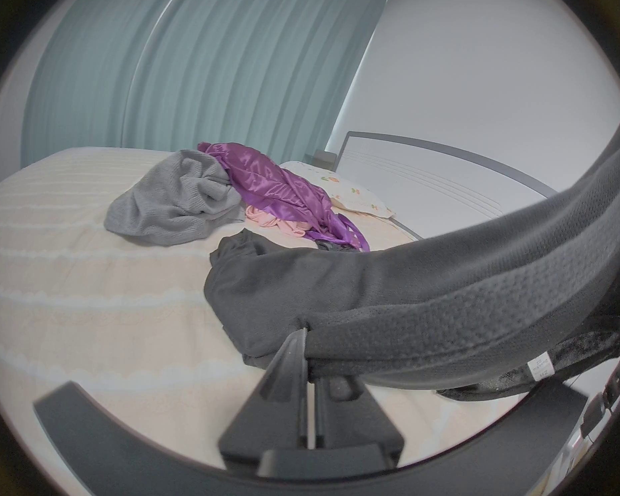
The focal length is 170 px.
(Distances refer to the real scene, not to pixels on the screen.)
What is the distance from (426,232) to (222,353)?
0.811 m

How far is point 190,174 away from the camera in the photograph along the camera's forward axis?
210mm

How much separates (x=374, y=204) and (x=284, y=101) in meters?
1.132

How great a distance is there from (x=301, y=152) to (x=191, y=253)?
1.547 meters

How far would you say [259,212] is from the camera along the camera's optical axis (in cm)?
34.5

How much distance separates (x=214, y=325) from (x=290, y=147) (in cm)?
158.4

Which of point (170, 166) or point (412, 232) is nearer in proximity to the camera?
point (170, 166)

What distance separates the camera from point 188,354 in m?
0.106

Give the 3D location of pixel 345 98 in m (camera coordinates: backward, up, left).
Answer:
(-1.231, 1.341, -0.317)

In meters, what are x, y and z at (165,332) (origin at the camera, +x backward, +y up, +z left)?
(-0.110, -0.072, 0.122)

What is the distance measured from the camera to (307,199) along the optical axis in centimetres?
35.8

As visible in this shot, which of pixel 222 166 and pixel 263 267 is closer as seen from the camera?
pixel 263 267

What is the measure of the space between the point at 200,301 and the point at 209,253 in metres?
0.084

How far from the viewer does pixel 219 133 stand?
3.480ft

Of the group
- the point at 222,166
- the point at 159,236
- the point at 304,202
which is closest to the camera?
the point at 159,236

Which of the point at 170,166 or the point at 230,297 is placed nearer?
the point at 230,297

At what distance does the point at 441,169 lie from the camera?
594 mm

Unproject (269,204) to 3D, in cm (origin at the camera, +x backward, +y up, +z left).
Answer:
(-35.0, 9.1, 8.5)

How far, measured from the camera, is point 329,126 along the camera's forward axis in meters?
1.371

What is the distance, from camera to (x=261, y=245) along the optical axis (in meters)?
0.218

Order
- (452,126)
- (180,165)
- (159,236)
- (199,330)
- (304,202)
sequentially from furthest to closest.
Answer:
(452,126), (304,202), (180,165), (159,236), (199,330)

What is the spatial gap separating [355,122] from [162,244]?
144.7 centimetres

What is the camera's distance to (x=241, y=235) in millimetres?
229
